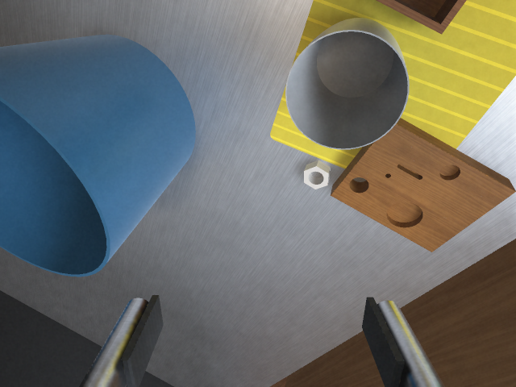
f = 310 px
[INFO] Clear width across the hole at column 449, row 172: 0.020 meters
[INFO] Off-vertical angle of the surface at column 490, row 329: 0 deg
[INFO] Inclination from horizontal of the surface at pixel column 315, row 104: 87 deg
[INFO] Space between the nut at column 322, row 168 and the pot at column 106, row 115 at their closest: 0.165 meters
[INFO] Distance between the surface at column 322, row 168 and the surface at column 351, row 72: 0.122 meters
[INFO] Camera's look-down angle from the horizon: 50 deg
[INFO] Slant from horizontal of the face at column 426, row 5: 0 deg
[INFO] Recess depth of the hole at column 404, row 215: 0.010 meters
